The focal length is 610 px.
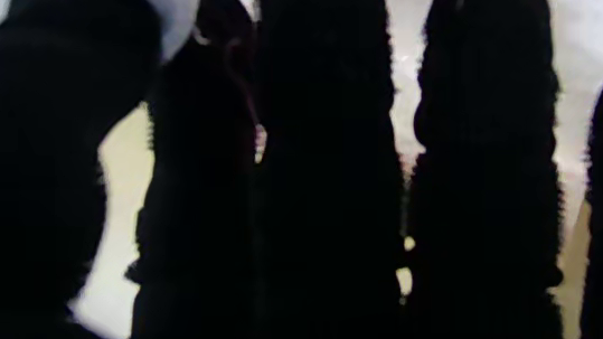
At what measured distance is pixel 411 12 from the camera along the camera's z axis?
0.594 feet

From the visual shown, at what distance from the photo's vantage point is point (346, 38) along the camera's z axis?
86 mm

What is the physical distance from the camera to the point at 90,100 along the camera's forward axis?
0.08 metres

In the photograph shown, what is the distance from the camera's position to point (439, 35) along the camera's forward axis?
0.308 ft

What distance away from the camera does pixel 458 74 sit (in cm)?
9.1

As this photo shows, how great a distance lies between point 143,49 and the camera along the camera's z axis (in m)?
0.09

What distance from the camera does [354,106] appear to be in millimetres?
87
